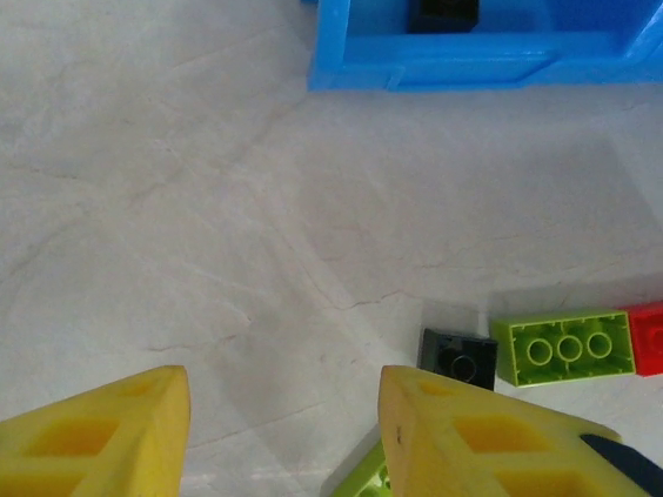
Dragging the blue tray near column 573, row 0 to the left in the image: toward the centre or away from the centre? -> toward the centre
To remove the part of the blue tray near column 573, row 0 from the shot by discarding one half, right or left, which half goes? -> right
